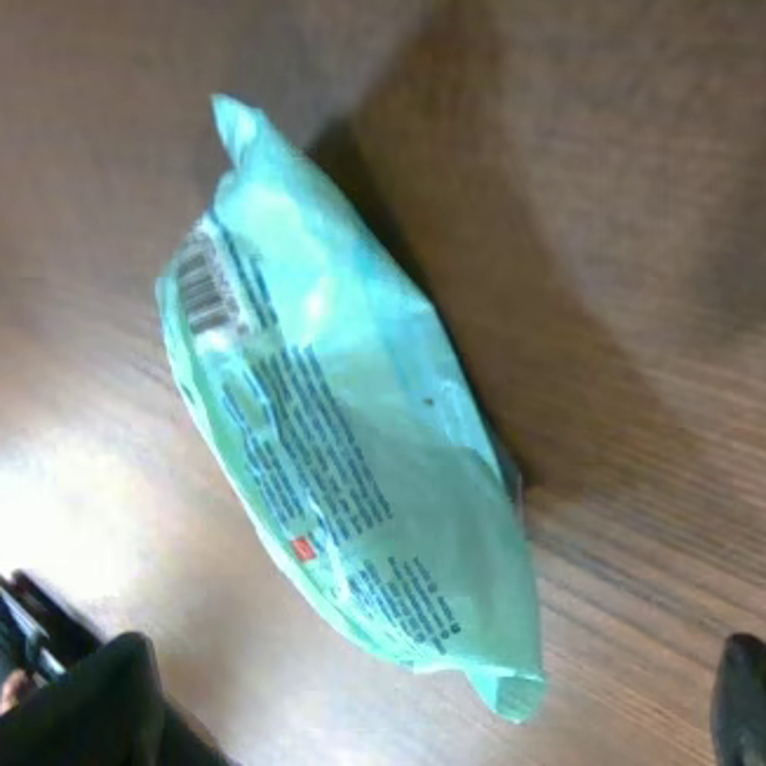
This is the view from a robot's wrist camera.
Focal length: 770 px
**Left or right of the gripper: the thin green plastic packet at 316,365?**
Left.

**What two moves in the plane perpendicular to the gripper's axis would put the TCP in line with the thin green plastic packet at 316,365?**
1.9 centimetres to the left, 2.1 centimetres up.

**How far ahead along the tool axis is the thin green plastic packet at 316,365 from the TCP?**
5.1 centimetres.

